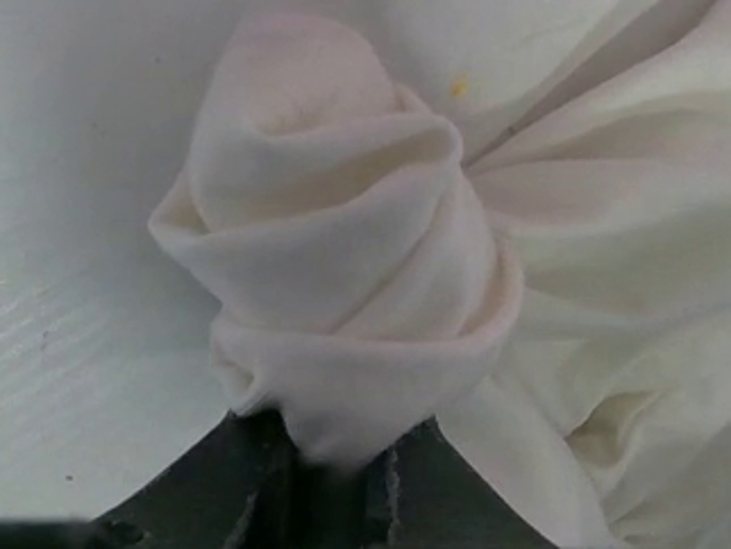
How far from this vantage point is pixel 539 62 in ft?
0.445

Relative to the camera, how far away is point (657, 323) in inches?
6.54

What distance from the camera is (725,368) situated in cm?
19.0

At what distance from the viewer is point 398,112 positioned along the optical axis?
126 millimetres

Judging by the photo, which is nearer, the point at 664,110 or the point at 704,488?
the point at 664,110

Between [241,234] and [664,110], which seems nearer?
[241,234]

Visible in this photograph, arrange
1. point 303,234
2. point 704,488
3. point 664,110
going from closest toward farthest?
point 303,234
point 664,110
point 704,488

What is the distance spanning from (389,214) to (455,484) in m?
0.036

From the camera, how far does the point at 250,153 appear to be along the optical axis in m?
0.110

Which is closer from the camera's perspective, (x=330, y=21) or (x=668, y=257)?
(x=330, y=21)

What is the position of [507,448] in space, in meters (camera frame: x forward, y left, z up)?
(0.165, -0.027, -0.032)

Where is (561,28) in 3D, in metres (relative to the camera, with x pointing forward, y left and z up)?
(0.133, -0.030, 0.037)

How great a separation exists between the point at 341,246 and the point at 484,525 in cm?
4.3

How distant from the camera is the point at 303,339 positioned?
115mm

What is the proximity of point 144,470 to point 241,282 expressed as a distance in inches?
2.71

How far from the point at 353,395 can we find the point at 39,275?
0.052 meters

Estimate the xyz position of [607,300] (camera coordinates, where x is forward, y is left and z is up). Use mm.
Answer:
(160, -44, -5)

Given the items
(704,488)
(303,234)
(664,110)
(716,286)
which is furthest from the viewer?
(704,488)

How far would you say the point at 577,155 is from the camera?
0.143 m

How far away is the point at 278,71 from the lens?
0.379 ft

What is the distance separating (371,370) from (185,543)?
4.5 centimetres

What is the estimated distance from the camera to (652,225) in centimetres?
14.7

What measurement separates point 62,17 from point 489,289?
6.8 cm
